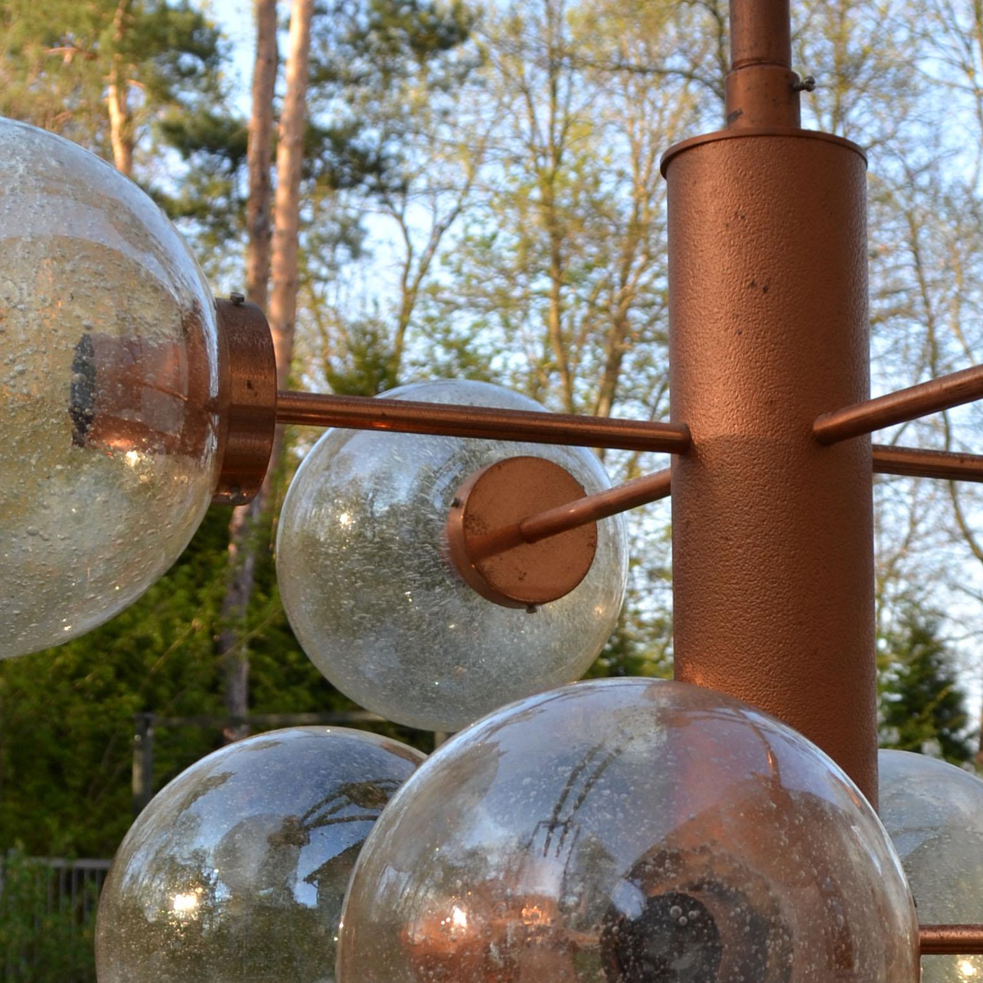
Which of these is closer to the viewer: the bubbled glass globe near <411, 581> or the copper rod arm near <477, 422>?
When the bubbled glass globe near <411, 581> and the copper rod arm near <477, 422> are compared by distance to the camera, the closer is the copper rod arm.

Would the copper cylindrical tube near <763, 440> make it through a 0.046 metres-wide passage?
no

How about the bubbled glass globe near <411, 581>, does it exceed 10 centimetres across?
yes

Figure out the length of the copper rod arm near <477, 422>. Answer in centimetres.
The span of the copper rod arm near <477, 422> along its longest direction is 16.0 centimetres.

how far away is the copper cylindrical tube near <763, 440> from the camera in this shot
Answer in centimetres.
Looking through the camera, the copper cylindrical tube near <763, 440> is about 100.4 centimetres away.

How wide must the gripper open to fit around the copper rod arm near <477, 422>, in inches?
The physical width of the copper rod arm near <477, 422> comes out to 0.4 inches.

